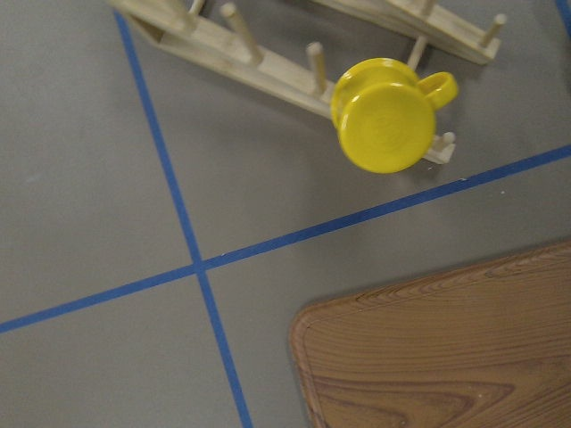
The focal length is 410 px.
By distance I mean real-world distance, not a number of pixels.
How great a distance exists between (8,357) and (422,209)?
446mm

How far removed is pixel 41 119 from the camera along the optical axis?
1.419 feet

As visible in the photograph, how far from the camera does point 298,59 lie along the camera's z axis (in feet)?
1.314

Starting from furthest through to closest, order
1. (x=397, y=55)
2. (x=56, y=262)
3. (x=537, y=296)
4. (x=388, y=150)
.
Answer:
(x=56, y=262), (x=397, y=55), (x=537, y=296), (x=388, y=150)

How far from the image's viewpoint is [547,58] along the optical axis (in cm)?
37.3

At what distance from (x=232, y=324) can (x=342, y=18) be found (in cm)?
31.3

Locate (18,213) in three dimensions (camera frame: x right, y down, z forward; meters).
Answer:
(-0.280, -0.002, 0.432)

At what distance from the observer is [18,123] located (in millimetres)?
436

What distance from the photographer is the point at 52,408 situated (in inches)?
16.67

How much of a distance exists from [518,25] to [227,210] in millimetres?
320

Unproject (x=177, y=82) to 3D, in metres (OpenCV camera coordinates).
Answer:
(-0.108, -0.134, 0.416)

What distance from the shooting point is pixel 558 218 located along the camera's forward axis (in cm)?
36.8

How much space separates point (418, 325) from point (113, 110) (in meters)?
0.363

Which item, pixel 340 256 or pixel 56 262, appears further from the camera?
pixel 56 262

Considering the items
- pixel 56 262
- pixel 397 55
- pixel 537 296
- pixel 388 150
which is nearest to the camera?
pixel 388 150

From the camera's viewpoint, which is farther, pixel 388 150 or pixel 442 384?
pixel 442 384

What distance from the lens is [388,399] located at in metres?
0.368

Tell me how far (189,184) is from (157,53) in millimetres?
137

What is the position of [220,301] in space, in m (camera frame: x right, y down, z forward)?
(-0.063, 0.084, 0.404)

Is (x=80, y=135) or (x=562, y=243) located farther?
(x=80, y=135)

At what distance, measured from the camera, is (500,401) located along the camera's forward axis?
1.170 feet

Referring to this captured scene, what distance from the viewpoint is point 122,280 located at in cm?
41.7

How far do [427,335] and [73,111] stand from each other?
1.348ft
